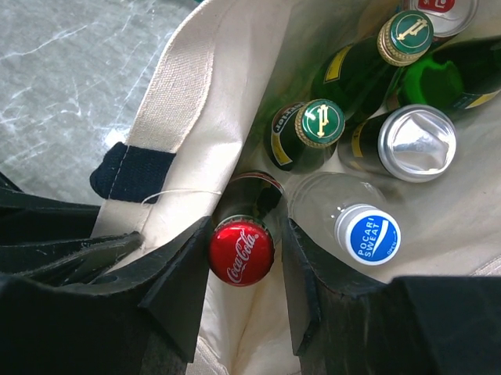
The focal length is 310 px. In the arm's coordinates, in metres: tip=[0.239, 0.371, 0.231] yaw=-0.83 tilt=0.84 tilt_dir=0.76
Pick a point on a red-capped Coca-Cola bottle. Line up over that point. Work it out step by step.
Red-capped Coca-Cola bottle: at (246, 218)
Spot straight below the gripper: (245, 224)
Offset right in the picture ≈ 0.002 m
Offset up in the picture ≈ 0.005 m
Picture right, in the arm's axes = (cos(yaw), sin(yaw)) = (cos(-0.83), sin(-0.83)) = (0.675, -0.738)
Picture up, in the arm's axes = (-sin(yaw), cos(yaw)) = (0.738, 0.675)
Move = offset right · picture right + offset up · picture up = 0.002 · (0.675, -0.738) + 0.005 · (0.738, 0.675) = (0.005, 0.002) m
Target = tip + move = (0.239, 0.371) + (0.005, 0.002) = (0.244, 0.373) m
Distance to move = √(0.005² + 0.002²) = 0.005 m
Lined up to begin with (within 0.02 m)? 0.005 < 0.02, so yes
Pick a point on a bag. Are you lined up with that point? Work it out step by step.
Bag: at (223, 44)
Spot straight below the gripper: (245, 224)
Offset right in the picture ≈ -0.009 m
Offset up in the picture ≈ 0.085 m
Picture right, in the arm's axes = (cos(yaw), sin(yaw)) = (cos(-0.83), sin(-0.83)) = (0.675, -0.738)
Picture up, in the arm's axes = (-sin(yaw), cos(yaw)) = (0.738, 0.675)
Move = offset right · picture right + offset up · picture up = -0.009 · (0.675, -0.738) + 0.085 · (0.738, 0.675) = (0.057, 0.064) m
Target = tip + move = (0.239, 0.371) + (0.057, 0.064) = (0.296, 0.435) m
Distance to move = √(0.057² + 0.064²) = 0.086 m
Lined up (within 0.02 m)? 0.086 ≥ 0.02, so no
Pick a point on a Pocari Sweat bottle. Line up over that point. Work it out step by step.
Pocari Sweat bottle: at (337, 207)
Spot straight below the gripper: (245, 224)
Offset right in the picture ≈ 0.054 m
Offset up in the picture ≈ 0.003 m
Picture right, in the arm's axes = (cos(yaw), sin(yaw)) = (cos(-0.83), sin(-0.83)) = (0.675, -0.738)
Picture up, in the arm's axes = (-sin(yaw), cos(yaw)) = (0.738, 0.675)
Move = offset right · picture right + offset up · picture up = 0.054 · (0.675, -0.738) + 0.003 · (0.738, 0.675) = (0.039, -0.038) m
Target = tip + move = (0.239, 0.371) + (0.039, -0.038) = (0.278, 0.333) m
Distance to move = √(0.039² + (-0.038)²) = 0.054 m
Lined up to begin with (within 0.02 m)? 0.054 ≥ 0.02, so no
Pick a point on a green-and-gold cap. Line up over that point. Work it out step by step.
Green-and-gold cap: at (318, 119)
Spot straight below the gripper: (245, 224)
Offset right in the picture ≈ 0.041 m
Offset up in the picture ≈ 0.056 m
Picture right, in the arm's axes = (cos(yaw), sin(yaw)) = (cos(-0.83), sin(-0.83)) = (0.675, -0.738)
Picture up, in the arm's axes = (-sin(yaw), cos(yaw)) = (0.738, 0.675)
Move = offset right · picture right + offset up · picture up = 0.041 · (0.675, -0.738) + 0.056 · (0.738, 0.675) = (0.069, 0.008) m
Target = tip + move = (0.239, 0.371) + (0.069, 0.008) = (0.308, 0.379) m
Distance to move = √(0.069² + 0.008²) = 0.069 m
Lined up to begin with (within 0.02 m)? 0.069 ≥ 0.02, so no
